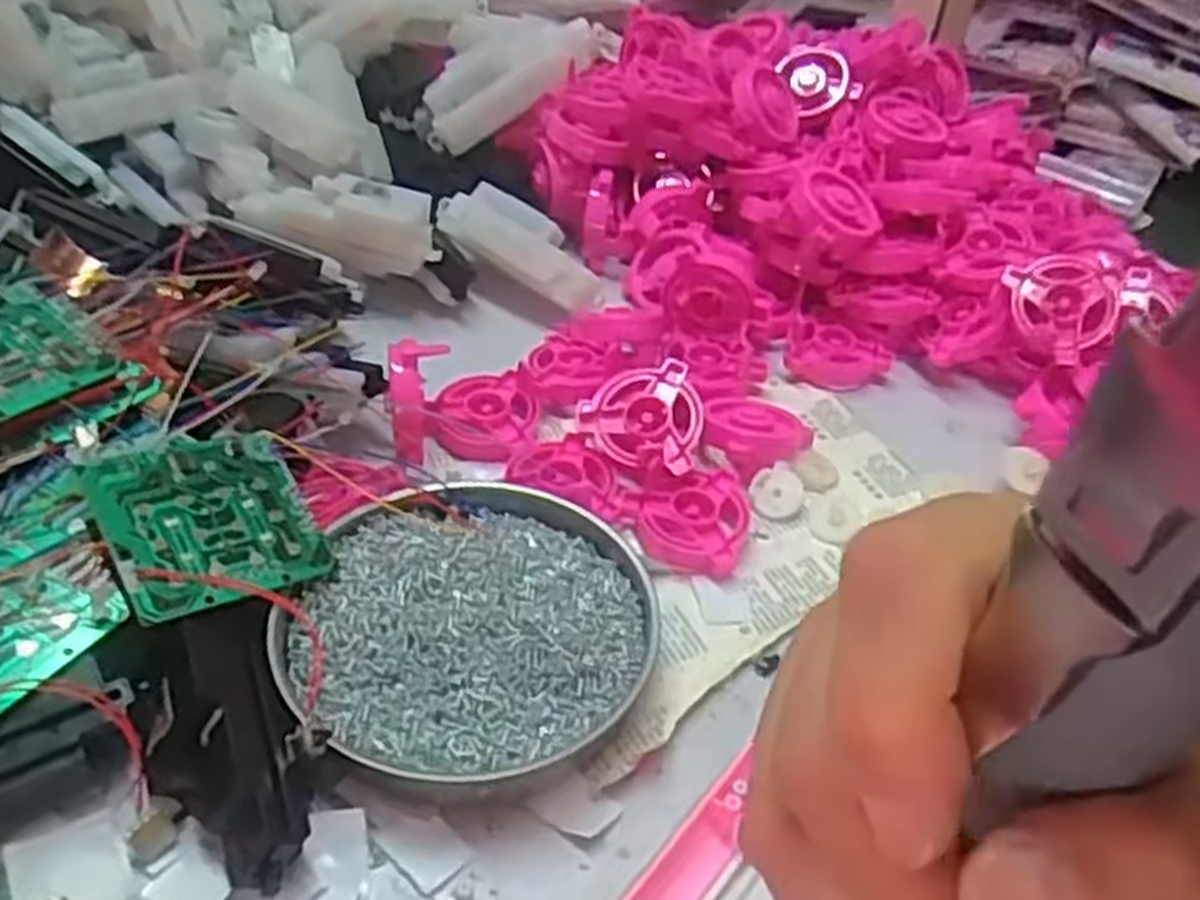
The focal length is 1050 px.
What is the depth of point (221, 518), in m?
0.373
